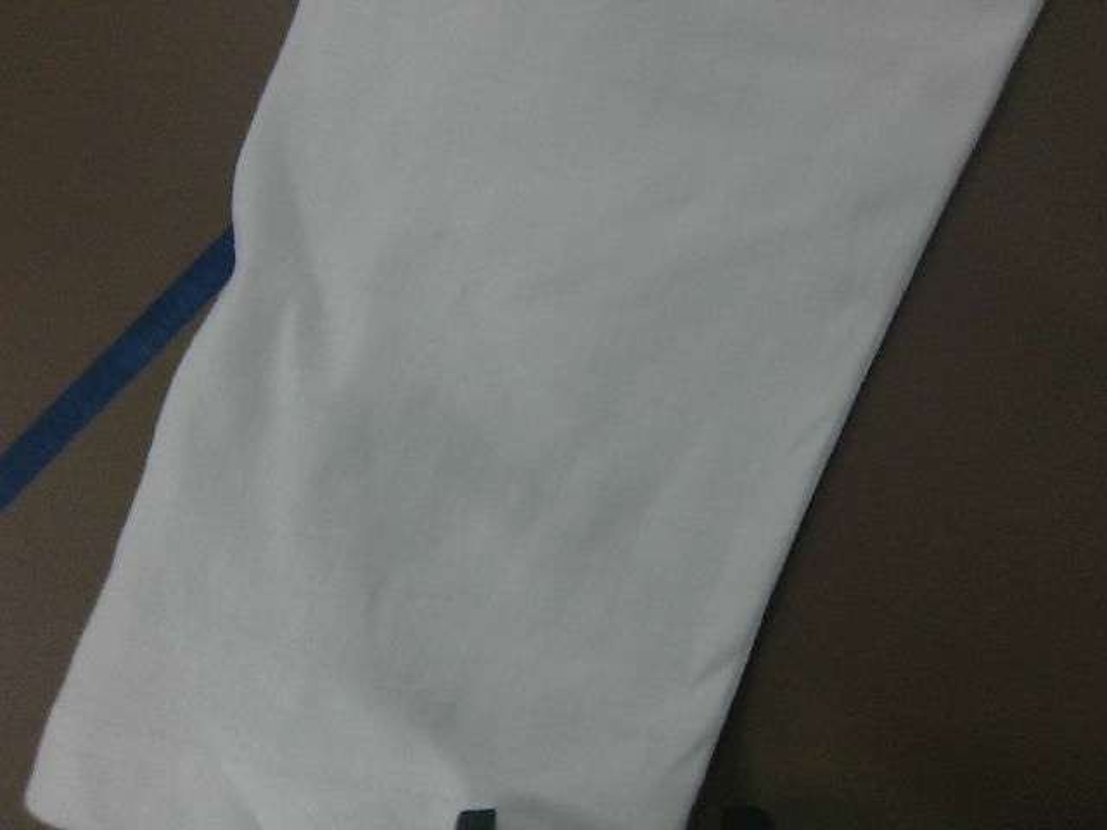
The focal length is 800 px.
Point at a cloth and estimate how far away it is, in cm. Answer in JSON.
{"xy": [516, 381], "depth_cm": 17.4}
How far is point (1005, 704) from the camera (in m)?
0.156
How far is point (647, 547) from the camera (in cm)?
16.6
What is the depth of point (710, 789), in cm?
15.7
